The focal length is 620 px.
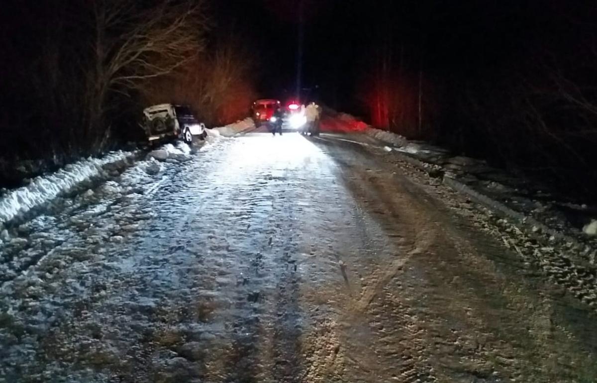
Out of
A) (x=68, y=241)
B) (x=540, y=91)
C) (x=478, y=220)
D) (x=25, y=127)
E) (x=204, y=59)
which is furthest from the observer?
(x=204, y=59)

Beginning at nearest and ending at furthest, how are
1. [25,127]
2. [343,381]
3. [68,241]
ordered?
[343,381] < [68,241] < [25,127]

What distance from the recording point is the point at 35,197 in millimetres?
11641

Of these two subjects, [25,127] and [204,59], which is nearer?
[25,127]

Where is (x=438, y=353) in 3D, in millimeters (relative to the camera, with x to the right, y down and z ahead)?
(1363, 1576, 5988)

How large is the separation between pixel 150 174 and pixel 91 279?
816cm

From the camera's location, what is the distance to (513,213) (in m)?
11.9

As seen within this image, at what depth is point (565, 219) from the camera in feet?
37.6

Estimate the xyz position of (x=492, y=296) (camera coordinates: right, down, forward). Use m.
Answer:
(2.38, 1.28, 7.54)

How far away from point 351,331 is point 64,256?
14.6ft

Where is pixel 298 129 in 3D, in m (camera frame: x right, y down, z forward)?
(0.01, -3.26, 32.12)

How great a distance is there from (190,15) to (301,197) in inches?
575

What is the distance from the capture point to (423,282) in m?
7.86

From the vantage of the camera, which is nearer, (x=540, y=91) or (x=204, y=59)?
(x=540, y=91)

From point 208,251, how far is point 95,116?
50.6 feet

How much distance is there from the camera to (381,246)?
366 inches

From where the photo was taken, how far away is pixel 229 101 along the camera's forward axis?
161 feet

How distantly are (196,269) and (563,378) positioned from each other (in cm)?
456

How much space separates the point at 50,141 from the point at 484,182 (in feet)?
44.3

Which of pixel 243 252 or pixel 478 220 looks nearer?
pixel 243 252

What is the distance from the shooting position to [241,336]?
618 centimetres

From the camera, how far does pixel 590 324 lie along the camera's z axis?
6.93 m

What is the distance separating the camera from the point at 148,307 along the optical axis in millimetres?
6863
